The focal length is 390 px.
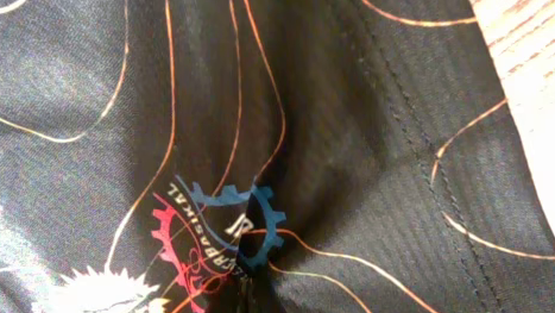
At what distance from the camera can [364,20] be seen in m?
0.070

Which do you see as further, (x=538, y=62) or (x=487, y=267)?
(x=487, y=267)

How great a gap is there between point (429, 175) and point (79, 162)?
3.07 inches

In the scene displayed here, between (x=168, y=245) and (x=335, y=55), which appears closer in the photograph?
(x=335, y=55)

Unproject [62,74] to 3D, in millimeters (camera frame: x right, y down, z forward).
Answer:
(-45, -17, 76)

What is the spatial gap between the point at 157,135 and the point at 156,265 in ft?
0.127

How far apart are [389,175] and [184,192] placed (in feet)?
0.151

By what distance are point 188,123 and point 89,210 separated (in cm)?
3.6

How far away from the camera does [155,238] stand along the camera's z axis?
3.80 inches

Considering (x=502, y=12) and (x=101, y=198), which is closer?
(x=502, y=12)

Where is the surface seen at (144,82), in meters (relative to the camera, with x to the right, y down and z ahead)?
(-0.028, -0.015, 0.077)

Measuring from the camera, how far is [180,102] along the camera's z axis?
80mm

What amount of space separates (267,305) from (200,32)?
5.4 cm

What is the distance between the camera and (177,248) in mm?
97

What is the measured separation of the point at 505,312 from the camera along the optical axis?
0.098 metres

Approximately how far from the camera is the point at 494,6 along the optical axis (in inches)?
2.66

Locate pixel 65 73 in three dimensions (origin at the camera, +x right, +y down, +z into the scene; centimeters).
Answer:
(-4.4, -1.7, 7.6)

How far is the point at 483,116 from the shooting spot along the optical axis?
78 mm

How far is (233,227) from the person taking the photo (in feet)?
0.307

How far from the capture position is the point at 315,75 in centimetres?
7.7
